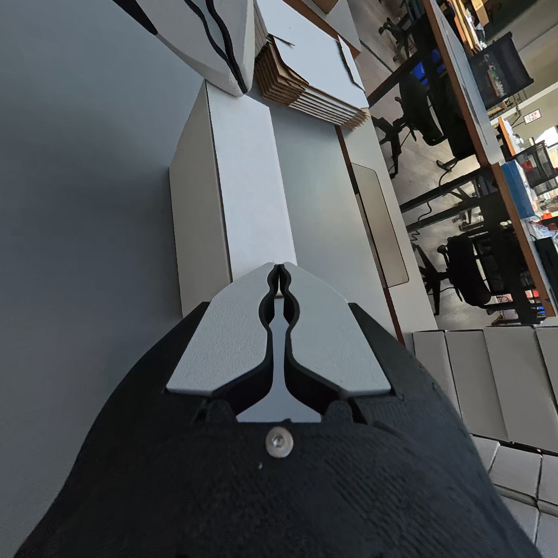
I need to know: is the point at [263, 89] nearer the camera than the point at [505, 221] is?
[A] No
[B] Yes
[B]
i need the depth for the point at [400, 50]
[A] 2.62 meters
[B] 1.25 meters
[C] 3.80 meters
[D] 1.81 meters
[C]
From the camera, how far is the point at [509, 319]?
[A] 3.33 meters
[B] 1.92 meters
[A]
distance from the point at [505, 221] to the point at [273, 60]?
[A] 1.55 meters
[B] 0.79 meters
[A]
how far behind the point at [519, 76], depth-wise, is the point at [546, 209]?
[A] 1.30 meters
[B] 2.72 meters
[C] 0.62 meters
[A]
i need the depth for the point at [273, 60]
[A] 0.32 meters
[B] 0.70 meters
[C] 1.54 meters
[A]
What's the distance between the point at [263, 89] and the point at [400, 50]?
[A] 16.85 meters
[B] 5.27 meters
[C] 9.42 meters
[B]
